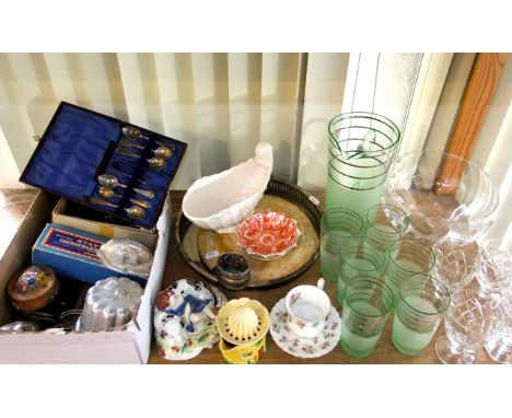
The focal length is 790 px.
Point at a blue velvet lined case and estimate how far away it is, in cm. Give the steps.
Pixel: (96, 157)
Opposite edges: (37, 146), (171, 181)
Size in pixels = √((171 − 37)² + (181 − 146)²) = 138 px
Real size ≈ 27.1 cm
Depth = focal length × real size / size in pixels = 790 × 27.1 / 138 = 155.1 cm
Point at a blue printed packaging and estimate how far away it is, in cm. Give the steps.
Pixel: (73, 254)
Opposite edges: (37, 240), (144, 283)
Size in pixels = √((144 − 37)² + (283 − 240)²) = 115 px
Real size ≈ 21.9 cm
Depth = focal length × real size / size in pixels = 790 × 21.9 / 115 = 150.4 cm
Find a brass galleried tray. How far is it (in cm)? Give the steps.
Pixel: (260, 270)
Opposite edges: (183, 256), (320, 223)
Size in pixels = √((320 − 183)² + (256 − 223)²) = 141 px
Real size ≈ 28.8 cm
Depth = focal length × real size / size in pixels = 790 × 28.8 / 141 = 161.4 cm
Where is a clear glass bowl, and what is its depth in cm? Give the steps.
Pixel: (442, 196)
Opposite edges: (388, 171), (492, 218)
Size in pixels = √((492 − 388)² + (218 − 171)²) = 114 px
Real size ≈ 23.9 cm
Depth = focal length × real size / size in pixels = 790 × 23.9 / 114 = 165.6 cm
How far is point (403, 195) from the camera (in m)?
1.685
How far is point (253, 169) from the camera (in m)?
1.675
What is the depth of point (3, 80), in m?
1.624
